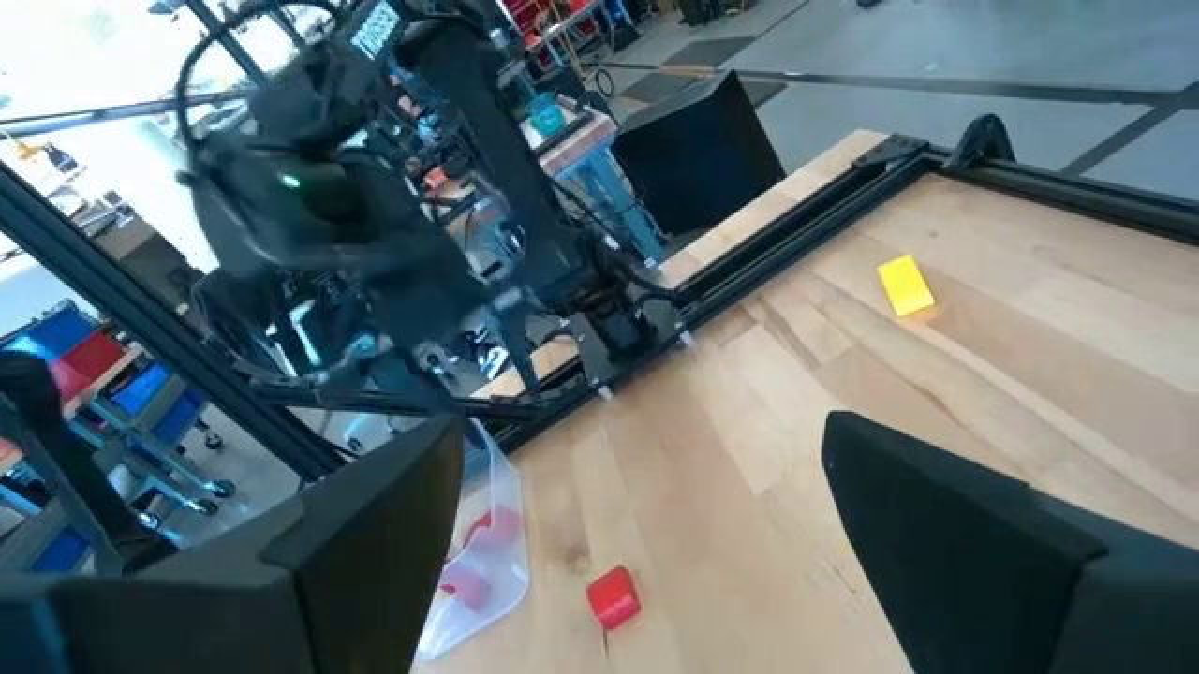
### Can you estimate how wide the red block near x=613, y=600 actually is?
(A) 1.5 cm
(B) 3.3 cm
B

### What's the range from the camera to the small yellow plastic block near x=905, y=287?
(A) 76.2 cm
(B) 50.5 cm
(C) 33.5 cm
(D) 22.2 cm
B

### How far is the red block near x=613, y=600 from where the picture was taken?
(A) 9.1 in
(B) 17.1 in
B

